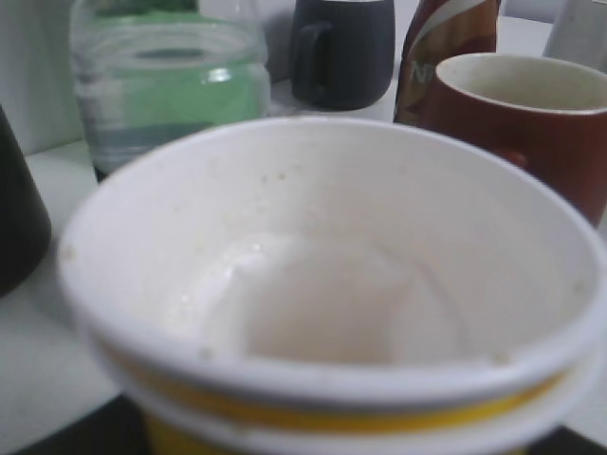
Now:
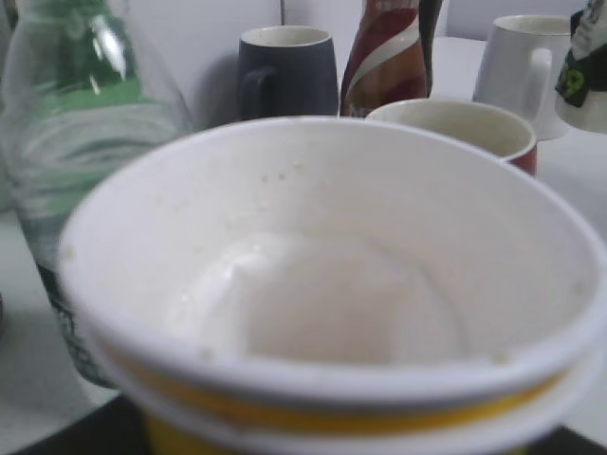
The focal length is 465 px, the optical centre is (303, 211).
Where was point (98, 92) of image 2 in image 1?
out of view
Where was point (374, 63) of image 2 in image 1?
[444, 16]
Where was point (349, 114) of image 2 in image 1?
[411, 70]
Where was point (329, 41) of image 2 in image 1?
[390, 0]
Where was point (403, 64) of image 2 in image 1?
[474, 20]
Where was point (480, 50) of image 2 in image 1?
[541, 30]
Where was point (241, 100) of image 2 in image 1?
[295, 56]
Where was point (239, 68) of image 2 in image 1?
[294, 23]
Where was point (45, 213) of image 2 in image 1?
[112, 118]
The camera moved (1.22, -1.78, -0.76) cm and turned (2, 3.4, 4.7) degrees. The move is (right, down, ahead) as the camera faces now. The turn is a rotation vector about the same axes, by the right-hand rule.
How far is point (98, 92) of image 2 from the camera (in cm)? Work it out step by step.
Same point in image 1: out of view, so can't triangulate
Depth ≈ 14.0 cm
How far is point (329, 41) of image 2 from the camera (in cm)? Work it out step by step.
Same point in image 1: (390, 0)
Lens distortion: small
With the camera's turn undone = (390, 0) rotated by (-2, -3.4, -4.7) degrees = (344, 16)
Shift in y = 16 - 41 = -25 px
Pixels from centre = 16 - 211 = -195 px
Depth = (focal length * move down - pixels from centre * move ahead) / shift = (465 * (-1.78) - (-195) * (-0.76)) / (-25) = (-827.7 - 148.2) / (-25) = -975.9 / (-25) = 39.0 cm
